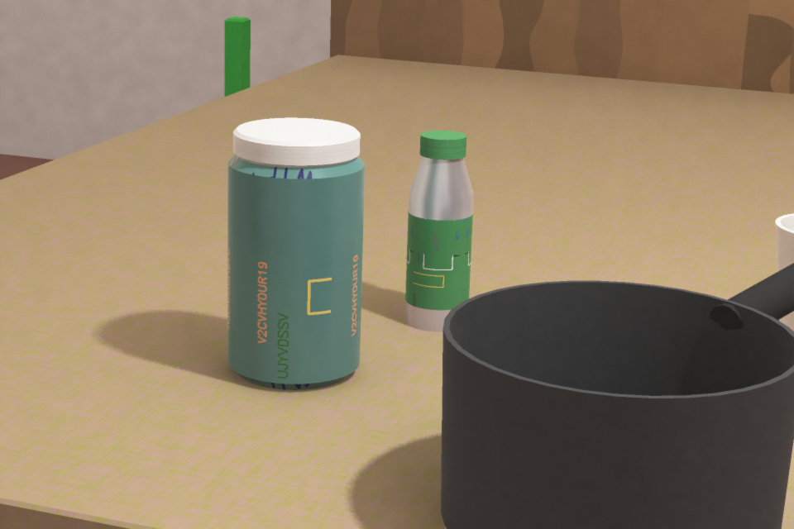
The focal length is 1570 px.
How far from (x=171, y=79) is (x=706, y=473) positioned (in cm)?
421.5

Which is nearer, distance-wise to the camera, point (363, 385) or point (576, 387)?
point (576, 387)

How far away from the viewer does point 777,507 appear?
723mm

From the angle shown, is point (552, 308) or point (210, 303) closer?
point (552, 308)

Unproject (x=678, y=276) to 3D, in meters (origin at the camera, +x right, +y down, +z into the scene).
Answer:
(0.210, 0.009, 1.173)

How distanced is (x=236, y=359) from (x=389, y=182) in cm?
53.0

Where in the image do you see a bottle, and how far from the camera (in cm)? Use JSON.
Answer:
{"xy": [438, 231], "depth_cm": 101.4}

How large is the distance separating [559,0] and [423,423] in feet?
4.056

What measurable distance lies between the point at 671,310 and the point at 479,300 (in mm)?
105

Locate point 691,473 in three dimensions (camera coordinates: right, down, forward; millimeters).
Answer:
(127, 90, 678)

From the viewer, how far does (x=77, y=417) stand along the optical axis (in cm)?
87.4

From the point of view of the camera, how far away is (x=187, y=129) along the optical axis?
64.40 inches

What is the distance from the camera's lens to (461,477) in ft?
2.386

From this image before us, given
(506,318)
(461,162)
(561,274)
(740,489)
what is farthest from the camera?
(561,274)

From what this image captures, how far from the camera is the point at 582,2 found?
2.013 meters

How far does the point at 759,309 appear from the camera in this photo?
2.624 feet

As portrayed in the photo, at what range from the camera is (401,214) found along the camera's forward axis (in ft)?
4.346

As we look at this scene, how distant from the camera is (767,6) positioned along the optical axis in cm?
193.8
